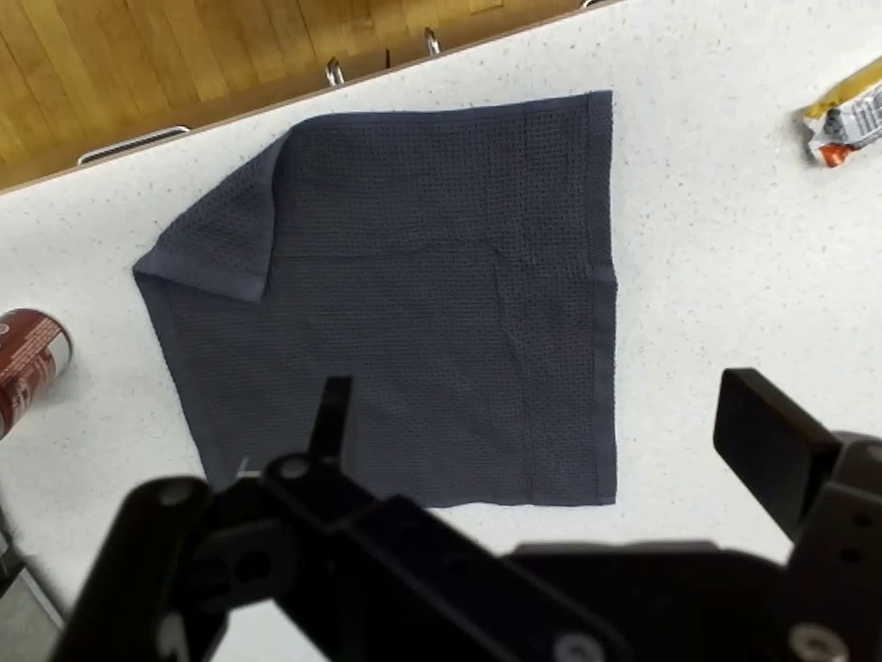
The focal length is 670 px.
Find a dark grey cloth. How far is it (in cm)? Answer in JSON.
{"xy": [406, 313], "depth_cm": 50.3}
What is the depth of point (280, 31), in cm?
120.9
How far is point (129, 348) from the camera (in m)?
0.51
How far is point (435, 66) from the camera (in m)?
0.43
